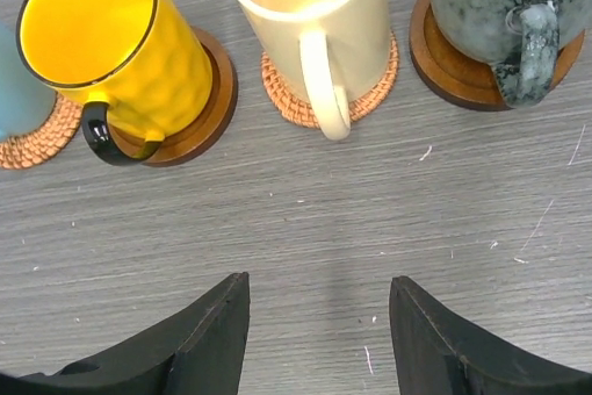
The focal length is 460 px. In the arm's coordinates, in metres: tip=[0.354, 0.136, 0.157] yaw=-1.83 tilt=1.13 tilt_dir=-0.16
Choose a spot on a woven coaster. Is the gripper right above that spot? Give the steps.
Woven coaster: pixel (27, 150)
Spot straight below the gripper: (364, 314)
Gap right in the picture: about -0.256 m
Gap up in the picture: about 0.126 m
Picture right, in the arm's axes = (cos(yaw), sin(yaw)) = (cos(-1.83), sin(-1.83)) = (-0.256, -0.967)
Picture up, in the arm's axes = (-sin(yaw), cos(yaw)) = (0.967, -0.256)
Move = gap right * picture right + gap up * picture up = -0.256 * (-0.256, -0.967) + 0.126 * (0.967, -0.256) = (0.187, 0.215) m
New position = tip + move = (0.354, 0.136) + (0.187, 0.215) = (0.541, 0.351) m
Distance to move = sqrt(0.187^2 + 0.215^2) = 0.285 m
Lined up (within 0.02 m)? 0.285 >= 0.02, so no
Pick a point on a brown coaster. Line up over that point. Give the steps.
Brown coaster: pixel (459, 79)
Spot straight below the gripper: (364, 314)
Gap right in the picture: about 0.066 m
Gap up in the picture: about 0.147 m
Picture right, in the arm's axes = (cos(yaw), sin(yaw)) = (cos(-1.83), sin(-1.83)) = (-0.256, -0.967)
Picture up, in the arm's axes = (-sin(yaw), cos(yaw)) = (0.967, -0.256)
Move = gap right * picture right + gap up * picture up = 0.066 * (-0.256, -0.967) + 0.147 * (0.967, -0.256) = (0.125, -0.101) m
New position = tip + move = (0.354, 0.136) + (0.125, -0.101) = (0.479, 0.035) m
Distance to move = sqrt(0.125^2 + (-0.101)^2) = 0.161 m
Lined up before the move (within 0.02 m)? 0.161 >= 0.02, so no
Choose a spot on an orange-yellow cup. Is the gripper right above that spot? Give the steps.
Orange-yellow cup: pixel (105, 36)
Spot straight below the gripper: (364, 314)
Gap right in the picture: about -0.162 m
Gap up in the picture: about 0.178 m
Picture right, in the arm's axes = (cos(yaw), sin(yaw)) = (cos(-1.83), sin(-1.83)) = (-0.256, -0.967)
Picture up, in the arm's axes = (-sin(yaw), cos(yaw)) = (0.967, -0.256)
Move = gap right * picture right + gap up * picture up = -0.162 * (-0.256, -0.967) + 0.178 * (0.967, -0.256) = (0.214, 0.111) m
New position = tip + move = (0.354, 0.136) + (0.214, 0.111) = (0.568, 0.247) m
Distance to move = sqrt(0.214^2 + 0.111^2) = 0.241 m
Lined up (within 0.02 m)? 0.241 >= 0.02, so no
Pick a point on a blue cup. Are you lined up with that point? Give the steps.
Blue cup: pixel (4, 102)
Spot straight below the gripper: (364, 314)
Gap right in the picture: about -0.237 m
Gap up in the picture: about 0.139 m
Picture right, in the arm's axes = (cos(yaw), sin(yaw)) = (cos(-1.83), sin(-1.83)) = (-0.256, -0.967)
Picture up, in the arm's axes = (-sin(yaw), cos(yaw)) = (0.967, -0.256)
Move = gap right * picture right + gap up * picture up = -0.237 * (-0.256, -0.967) + 0.139 * (0.967, -0.256) = (0.195, 0.194) m
New position = tip + move = (0.354, 0.136) + (0.195, 0.194) = (0.549, 0.330) m
Distance to move = sqrt(0.195^2 + 0.194^2) = 0.275 m
Lined up (within 0.02 m)? 0.275 >= 0.02, so no
